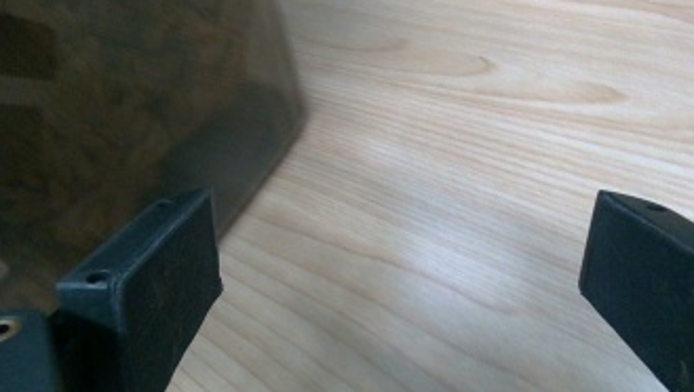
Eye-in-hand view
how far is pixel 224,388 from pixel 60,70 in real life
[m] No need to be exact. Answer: 0.10 metres
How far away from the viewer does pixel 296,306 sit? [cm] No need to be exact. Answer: 15 centimetres
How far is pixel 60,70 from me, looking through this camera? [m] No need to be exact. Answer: 0.11 metres
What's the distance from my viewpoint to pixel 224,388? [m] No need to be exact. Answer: 0.14 metres
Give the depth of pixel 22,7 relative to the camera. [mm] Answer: 98 millimetres
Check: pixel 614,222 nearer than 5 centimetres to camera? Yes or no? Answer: no
